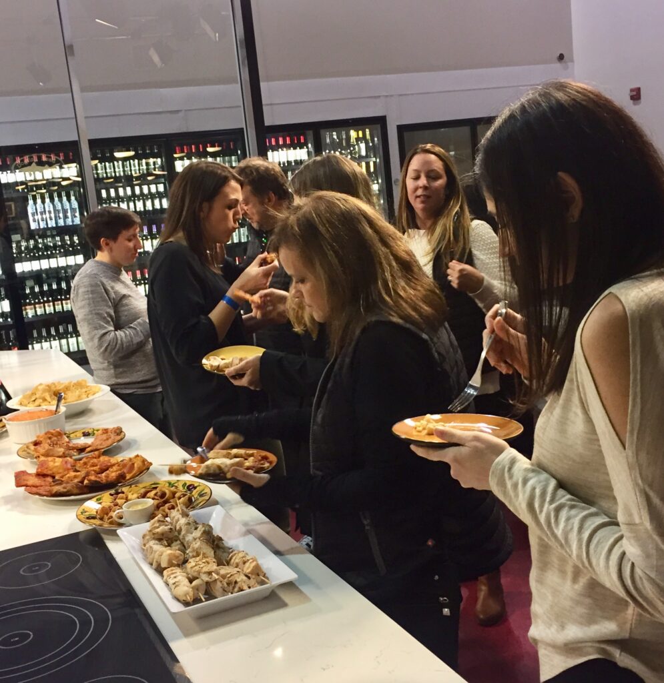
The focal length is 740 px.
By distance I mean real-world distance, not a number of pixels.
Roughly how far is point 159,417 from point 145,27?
324 centimetres

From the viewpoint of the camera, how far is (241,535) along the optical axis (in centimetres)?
144

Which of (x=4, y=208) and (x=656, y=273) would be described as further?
(x=4, y=208)

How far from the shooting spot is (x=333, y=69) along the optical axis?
228 inches

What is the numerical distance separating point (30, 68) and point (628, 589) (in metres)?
5.28

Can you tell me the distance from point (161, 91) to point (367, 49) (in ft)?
5.55

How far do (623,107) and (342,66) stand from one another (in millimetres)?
5188

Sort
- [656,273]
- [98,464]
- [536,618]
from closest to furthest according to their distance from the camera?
[656,273] < [536,618] < [98,464]

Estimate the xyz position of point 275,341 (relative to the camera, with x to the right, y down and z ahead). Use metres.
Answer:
(-0.21, 0.00, 2.72)

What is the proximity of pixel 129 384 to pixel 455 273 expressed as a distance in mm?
1611

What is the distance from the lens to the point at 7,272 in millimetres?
5105

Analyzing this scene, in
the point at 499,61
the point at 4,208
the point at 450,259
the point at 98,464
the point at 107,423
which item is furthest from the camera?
the point at 499,61

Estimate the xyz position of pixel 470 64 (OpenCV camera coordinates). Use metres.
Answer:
(1.17, -2.35, 6.23)

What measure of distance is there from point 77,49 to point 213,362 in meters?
3.76

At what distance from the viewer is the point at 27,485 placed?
1.82 m

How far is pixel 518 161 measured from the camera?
0.96 metres

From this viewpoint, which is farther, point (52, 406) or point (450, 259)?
point (450, 259)

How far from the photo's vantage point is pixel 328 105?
5.80m

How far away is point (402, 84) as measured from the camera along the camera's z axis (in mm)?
6016

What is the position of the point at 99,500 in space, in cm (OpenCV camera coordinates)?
(-53, 36, 168)

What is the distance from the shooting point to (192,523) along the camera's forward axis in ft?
4.71

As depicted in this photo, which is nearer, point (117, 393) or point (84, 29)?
point (117, 393)

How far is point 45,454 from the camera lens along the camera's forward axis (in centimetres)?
202
